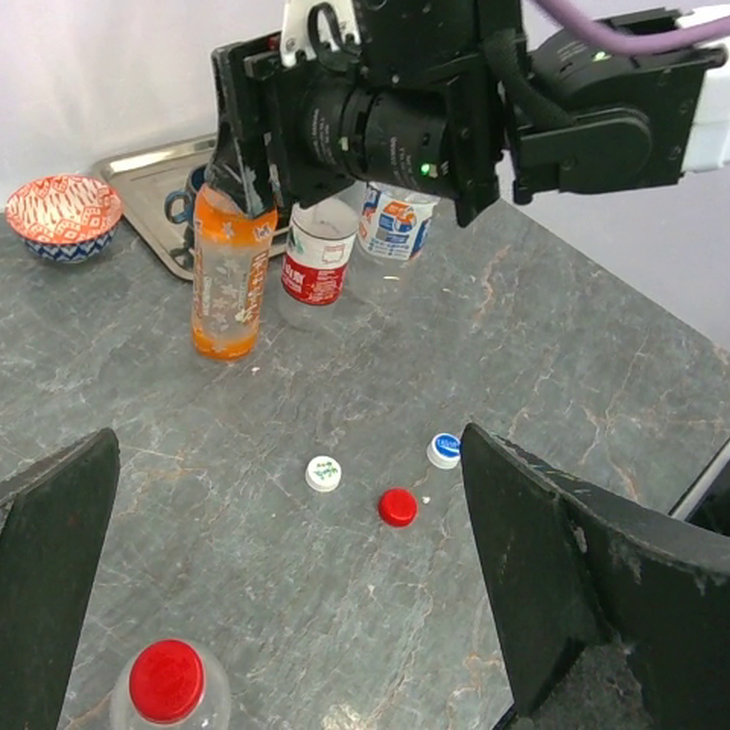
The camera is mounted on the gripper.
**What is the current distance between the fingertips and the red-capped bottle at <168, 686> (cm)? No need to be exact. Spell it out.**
sixteen centimetres

